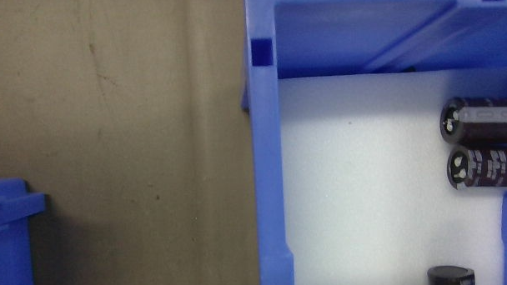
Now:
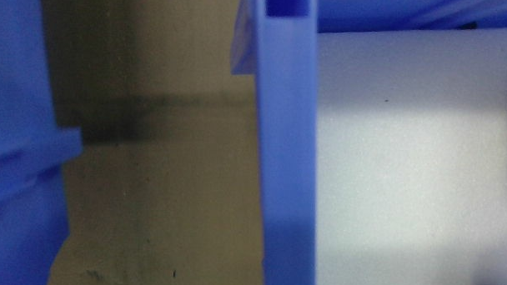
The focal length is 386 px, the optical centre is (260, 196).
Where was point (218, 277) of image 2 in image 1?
out of view
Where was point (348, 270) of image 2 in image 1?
out of view
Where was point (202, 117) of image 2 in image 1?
out of view
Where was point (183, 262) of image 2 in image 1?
out of view
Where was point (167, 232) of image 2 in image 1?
out of view
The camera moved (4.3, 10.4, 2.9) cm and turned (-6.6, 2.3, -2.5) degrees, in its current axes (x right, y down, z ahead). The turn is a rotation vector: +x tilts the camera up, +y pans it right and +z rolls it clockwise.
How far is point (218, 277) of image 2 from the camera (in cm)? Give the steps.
Same point in image 1: out of view, so can't triangulate
Estimated depth ≈ 31.3 cm
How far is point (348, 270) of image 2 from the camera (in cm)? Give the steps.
Same point in image 1: out of view, so can't triangulate
Estimated depth ≈ 31.6 cm
